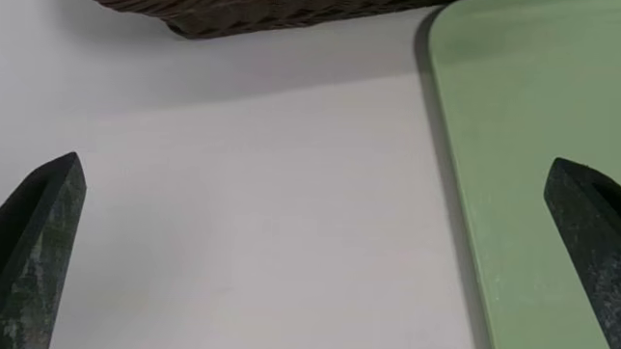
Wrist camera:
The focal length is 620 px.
Where along the depth axis is the tray at x=618, y=135, counting from the camera in m?
0.401 meters

Need depth of point x=258, y=114 from the camera. Answer in m.
0.414 meters

Estimate the distance between the camera and point x=24, y=253. Answer in m.
0.090 meters

point x=555, y=346 vs point x=38, y=88, which is further away
point x=38, y=88

